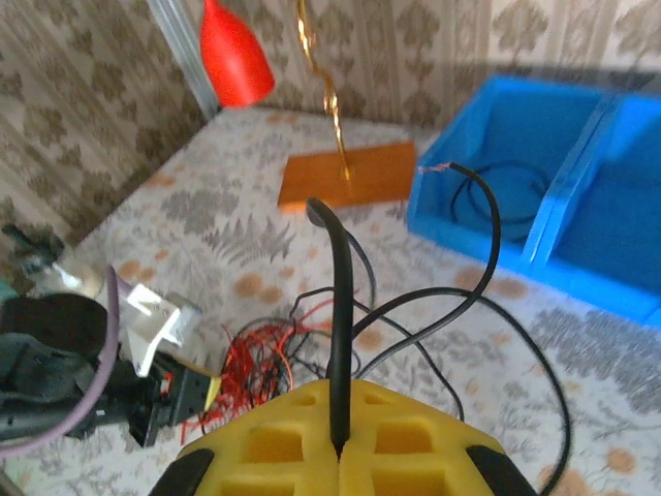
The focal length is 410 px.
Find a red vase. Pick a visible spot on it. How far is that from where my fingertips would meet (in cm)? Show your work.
Where the fingertips would meet: at (338, 401), depth ~ 9.3 cm
Red vase: at (234, 62), depth ~ 48.7 cm
Forward = object depth - fingertip depth = 48.7 - 9.3 = 39.4 cm
Right of the fingertips ~ -12.1 cm
Down from the fingertips ~ -26.0 cm
Straight-line distance = sqrt(forward**2 + right**2 + down**2) = sqrt(39.4**2 + (-12.1)**2 + (-26.0)**2) = 48.7 cm
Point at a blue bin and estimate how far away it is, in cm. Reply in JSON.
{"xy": [602, 227], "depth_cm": 48.2}
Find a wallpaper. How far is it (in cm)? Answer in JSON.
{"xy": [99, 105], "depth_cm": 73.2}
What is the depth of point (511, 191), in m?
0.548
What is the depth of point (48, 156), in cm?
68.3
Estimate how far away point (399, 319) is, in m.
0.469
